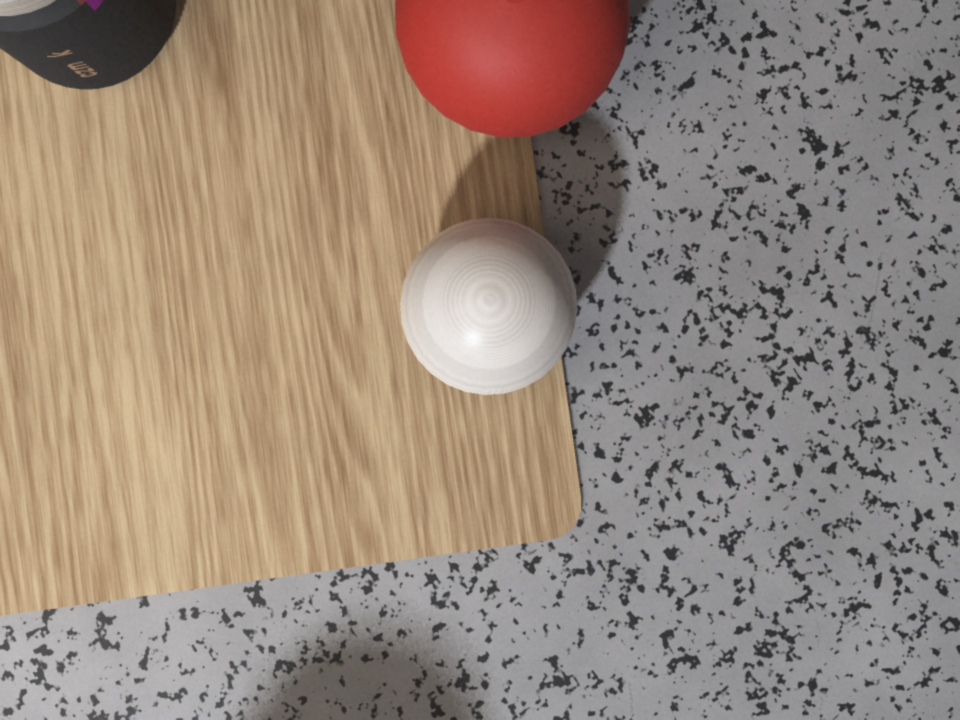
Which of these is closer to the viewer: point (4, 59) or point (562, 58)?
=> point (562, 58)
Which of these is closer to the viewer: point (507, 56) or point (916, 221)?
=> point (507, 56)
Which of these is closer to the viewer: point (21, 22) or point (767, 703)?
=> point (21, 22)
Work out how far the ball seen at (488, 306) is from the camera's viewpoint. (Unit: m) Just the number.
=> 0.391
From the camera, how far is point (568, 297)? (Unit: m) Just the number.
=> 0.407
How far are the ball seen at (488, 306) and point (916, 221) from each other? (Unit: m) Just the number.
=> 0.163
